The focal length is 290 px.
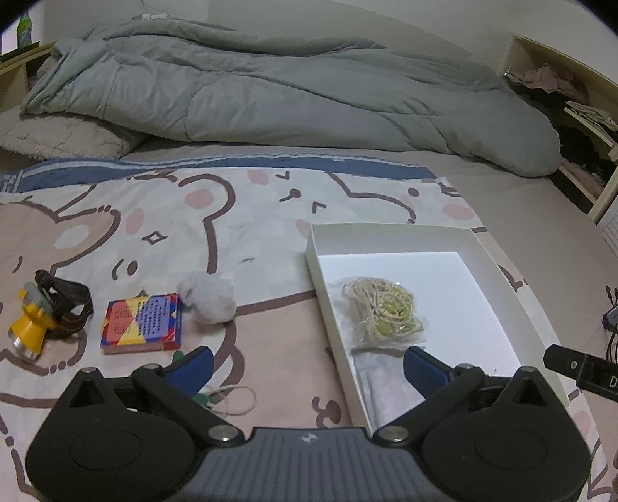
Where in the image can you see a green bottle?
[24, 27]

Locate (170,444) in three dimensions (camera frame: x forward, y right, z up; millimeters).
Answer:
(53, -31, -36)

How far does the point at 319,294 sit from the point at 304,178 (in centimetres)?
24.2

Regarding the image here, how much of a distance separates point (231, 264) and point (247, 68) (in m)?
0.56

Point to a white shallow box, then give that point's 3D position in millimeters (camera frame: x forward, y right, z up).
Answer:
[393, 233], at (386, 117, 69)

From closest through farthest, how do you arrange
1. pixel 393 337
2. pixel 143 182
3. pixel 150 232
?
pixel 393 337 < pixel 150 232 < pixel 143 182

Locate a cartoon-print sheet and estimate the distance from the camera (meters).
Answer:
(231, 216), 0.394 meters

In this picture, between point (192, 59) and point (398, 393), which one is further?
point (192, 59)

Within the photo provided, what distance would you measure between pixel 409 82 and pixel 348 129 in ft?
1.01

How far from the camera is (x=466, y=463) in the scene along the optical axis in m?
0.05

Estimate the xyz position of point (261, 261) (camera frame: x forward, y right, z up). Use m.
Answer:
(0.360, -0.060, 0.028)

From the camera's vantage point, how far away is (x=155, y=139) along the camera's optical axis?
569 mm

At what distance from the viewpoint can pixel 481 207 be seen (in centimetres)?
58.6

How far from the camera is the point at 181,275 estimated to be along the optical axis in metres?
0.33

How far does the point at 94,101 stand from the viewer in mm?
371

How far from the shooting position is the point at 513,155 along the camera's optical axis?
75.4 cm

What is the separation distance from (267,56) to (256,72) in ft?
0.49

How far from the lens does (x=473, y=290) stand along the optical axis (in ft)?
1.29

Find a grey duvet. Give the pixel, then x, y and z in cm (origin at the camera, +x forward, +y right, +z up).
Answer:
(270,89), at (55.5, -9.1, 44.9)

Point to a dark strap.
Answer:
(63, 329)

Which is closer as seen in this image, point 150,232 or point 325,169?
point 150,232

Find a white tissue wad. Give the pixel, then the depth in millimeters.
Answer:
[208, 295], 263 millimeters

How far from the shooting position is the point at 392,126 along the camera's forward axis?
0.64 metres
